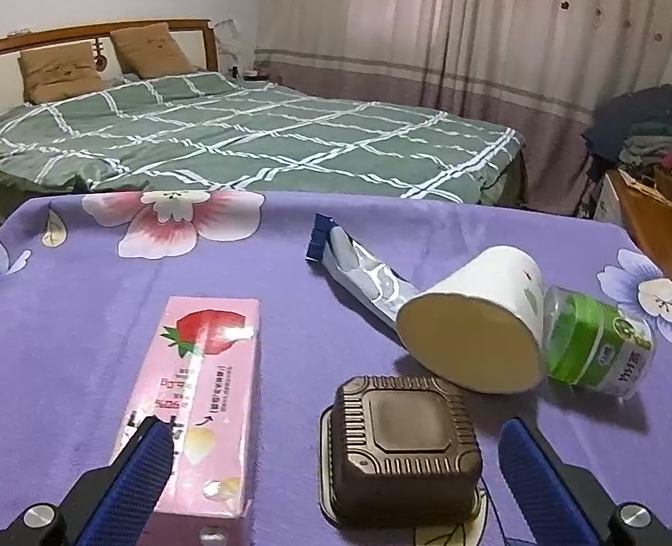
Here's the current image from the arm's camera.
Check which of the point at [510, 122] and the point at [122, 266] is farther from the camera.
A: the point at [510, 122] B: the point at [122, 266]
A: the point at [510, 122]
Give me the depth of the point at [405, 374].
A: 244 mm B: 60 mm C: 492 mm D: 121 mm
A: 244 mm
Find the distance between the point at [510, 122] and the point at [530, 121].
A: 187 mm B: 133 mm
B: 133 mm
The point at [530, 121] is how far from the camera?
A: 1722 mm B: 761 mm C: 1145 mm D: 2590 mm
D: 2590 mm
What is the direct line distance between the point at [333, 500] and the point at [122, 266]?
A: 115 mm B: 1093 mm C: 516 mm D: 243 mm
D: 243 mm
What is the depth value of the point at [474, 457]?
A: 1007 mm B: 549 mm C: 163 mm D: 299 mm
C: 163 mm
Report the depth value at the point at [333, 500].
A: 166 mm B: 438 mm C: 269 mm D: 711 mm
A: 166 mm
